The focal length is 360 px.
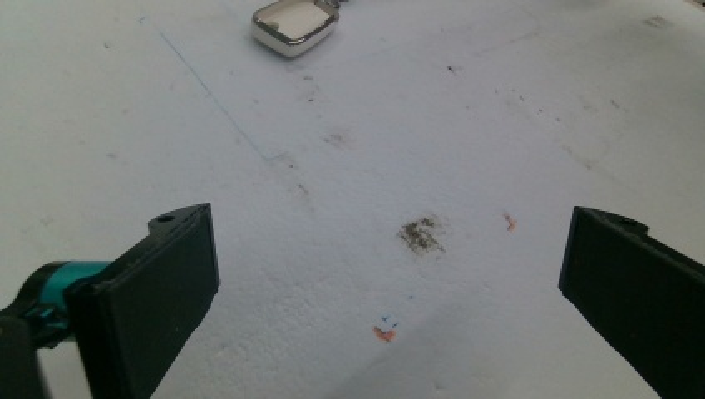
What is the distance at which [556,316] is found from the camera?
173mm

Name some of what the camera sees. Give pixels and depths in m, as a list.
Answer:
- silver key fob (296, 25): 0.253 m

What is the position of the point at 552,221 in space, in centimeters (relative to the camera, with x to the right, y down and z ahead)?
(11.6, 1.3, 20.8)

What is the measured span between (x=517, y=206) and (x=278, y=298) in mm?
145

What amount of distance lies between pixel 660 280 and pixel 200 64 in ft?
0.794

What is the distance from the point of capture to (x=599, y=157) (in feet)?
0.831

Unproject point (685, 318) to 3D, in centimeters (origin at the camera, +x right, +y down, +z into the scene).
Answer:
(6.0, 2.2, 6.5)

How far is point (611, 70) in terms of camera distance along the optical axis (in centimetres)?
33.5

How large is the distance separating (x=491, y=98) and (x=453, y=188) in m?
0.101

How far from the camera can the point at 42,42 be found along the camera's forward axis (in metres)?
0.210

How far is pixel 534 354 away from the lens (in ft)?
0.524

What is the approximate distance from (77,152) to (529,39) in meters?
0.365

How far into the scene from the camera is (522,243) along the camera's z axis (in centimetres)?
19.5

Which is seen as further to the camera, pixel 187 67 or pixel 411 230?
pixel 187 67

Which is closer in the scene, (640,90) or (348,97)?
(348,97)

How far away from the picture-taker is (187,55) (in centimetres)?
22.8

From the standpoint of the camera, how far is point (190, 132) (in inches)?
7.60

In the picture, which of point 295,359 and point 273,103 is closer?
point 295,359
